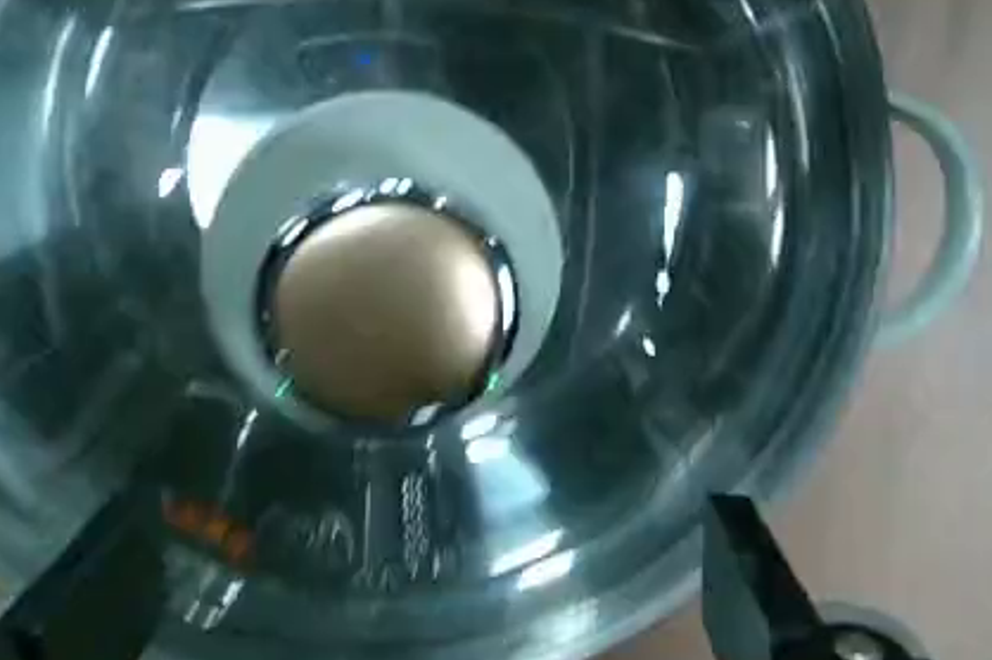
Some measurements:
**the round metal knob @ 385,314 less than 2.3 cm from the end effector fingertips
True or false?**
False

